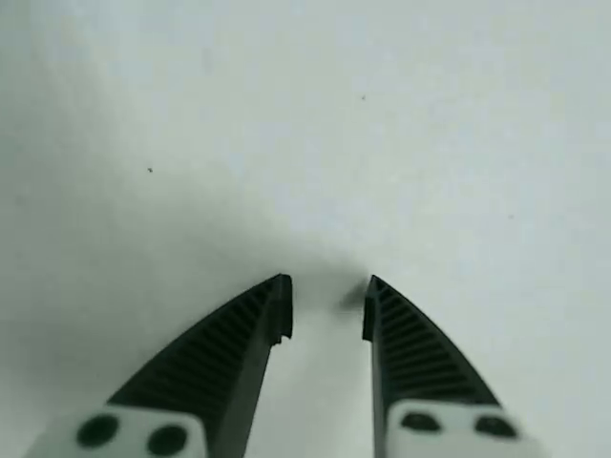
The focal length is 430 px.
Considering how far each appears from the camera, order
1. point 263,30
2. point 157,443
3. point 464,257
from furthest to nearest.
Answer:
point 464,257 → point 263,30 → point 157,443

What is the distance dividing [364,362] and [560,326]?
0.07 metres

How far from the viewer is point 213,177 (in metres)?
0.12

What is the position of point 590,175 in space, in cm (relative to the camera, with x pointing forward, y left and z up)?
(12.9, -8.2, 1.6)

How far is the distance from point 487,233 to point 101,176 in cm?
10.9

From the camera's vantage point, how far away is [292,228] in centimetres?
12.1

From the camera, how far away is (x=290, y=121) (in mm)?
114

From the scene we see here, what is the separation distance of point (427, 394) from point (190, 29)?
0.323 feet

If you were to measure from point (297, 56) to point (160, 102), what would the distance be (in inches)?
1.43

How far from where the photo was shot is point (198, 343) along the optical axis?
0.322ft

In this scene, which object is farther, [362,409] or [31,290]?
[362,409]

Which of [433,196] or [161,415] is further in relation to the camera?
[433,196]

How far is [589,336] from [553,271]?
3.1 centimetres

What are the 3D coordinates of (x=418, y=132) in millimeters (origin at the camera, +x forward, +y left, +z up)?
(120, -29, 27)

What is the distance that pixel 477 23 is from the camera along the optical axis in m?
0.11

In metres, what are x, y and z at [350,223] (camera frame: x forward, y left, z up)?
(0.123, -0.010, 0.002)

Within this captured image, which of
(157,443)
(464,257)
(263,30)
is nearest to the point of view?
(157,443)

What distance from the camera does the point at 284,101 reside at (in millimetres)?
112

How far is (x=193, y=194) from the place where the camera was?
0.377 ft

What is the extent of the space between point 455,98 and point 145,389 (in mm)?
105

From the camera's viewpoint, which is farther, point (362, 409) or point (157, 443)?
point (362, 409)

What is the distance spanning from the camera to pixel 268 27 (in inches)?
4.24

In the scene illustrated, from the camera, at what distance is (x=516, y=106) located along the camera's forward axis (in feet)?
0.40
